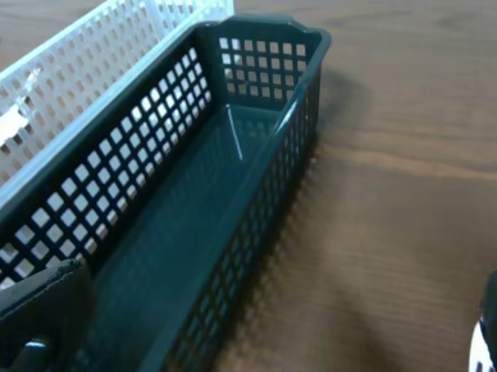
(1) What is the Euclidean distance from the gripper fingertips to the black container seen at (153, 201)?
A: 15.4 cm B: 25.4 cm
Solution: B
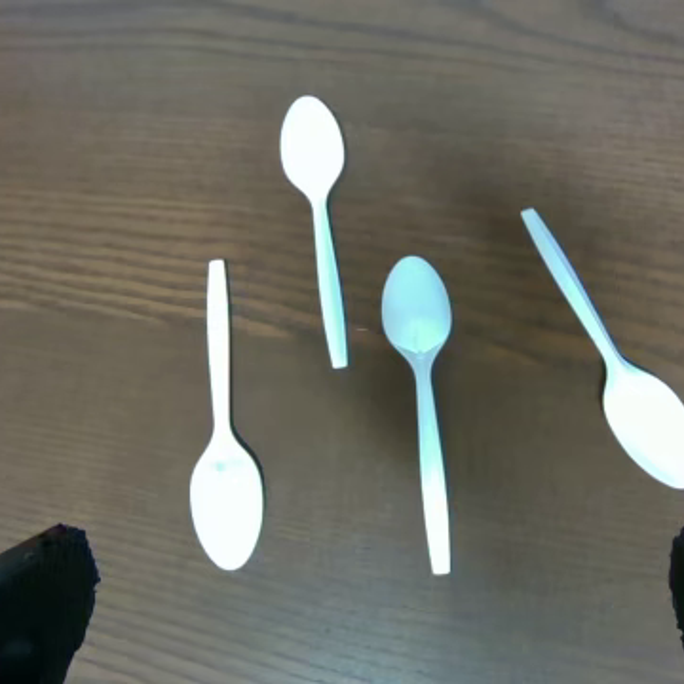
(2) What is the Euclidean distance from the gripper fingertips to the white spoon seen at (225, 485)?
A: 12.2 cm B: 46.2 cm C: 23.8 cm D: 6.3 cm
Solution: C
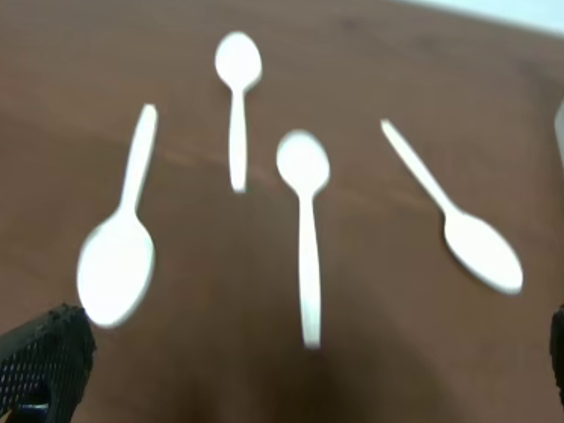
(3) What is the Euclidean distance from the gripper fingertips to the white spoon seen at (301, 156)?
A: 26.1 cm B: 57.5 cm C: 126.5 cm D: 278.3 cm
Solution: A
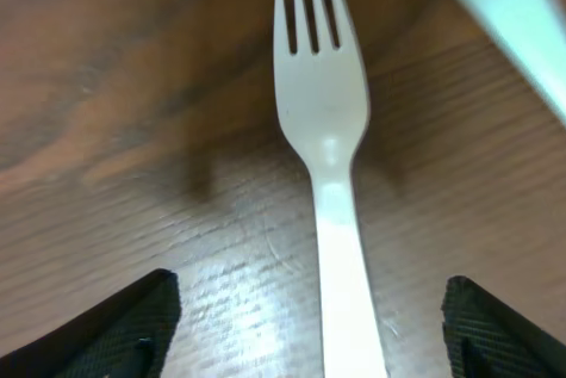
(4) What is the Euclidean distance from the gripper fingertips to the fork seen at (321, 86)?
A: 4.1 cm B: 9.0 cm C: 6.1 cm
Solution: C
